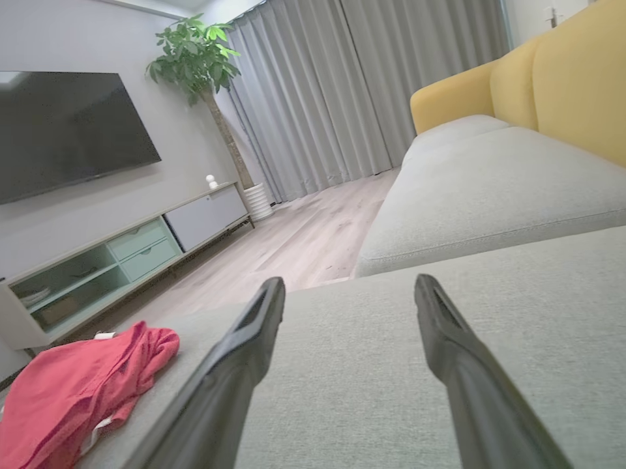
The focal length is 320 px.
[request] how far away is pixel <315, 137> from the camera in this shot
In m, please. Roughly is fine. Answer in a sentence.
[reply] It's about 3.8 m away.
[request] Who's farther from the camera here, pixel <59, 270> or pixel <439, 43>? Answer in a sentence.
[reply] I think pixel <439, 43>.
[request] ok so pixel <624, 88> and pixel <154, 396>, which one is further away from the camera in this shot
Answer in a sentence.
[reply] Pixel <624, 88> is deeper.
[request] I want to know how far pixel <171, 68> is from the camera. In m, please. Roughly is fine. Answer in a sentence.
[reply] The camera is 3.1 m from pixel <171, 68>.
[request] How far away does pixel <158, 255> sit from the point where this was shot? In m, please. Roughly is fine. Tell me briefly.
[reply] Roughly 2.3 m from the viewpoint.
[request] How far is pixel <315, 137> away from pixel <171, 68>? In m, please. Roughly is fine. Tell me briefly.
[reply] Around 1.5 m, point to point.
